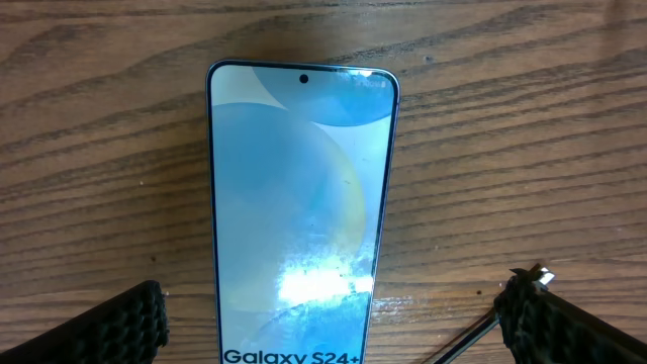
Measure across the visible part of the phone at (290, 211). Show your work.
Physical size ≈ 7.4 cm
Edges: (212, 211), (383, 211)
Apparent size = 383 − 212 = 171 px
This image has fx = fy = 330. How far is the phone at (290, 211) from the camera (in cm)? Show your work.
Depth = focal length × physical size / apparent size = 330 × 7.4 / 171 = 14.3 cm
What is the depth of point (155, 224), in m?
0.152
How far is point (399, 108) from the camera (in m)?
0.140
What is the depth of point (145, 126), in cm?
13.8
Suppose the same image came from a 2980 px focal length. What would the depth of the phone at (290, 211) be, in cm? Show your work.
Depth = focal length × physical size / apparent size = 2980 × 7.4 / 171 = 129.0 cm
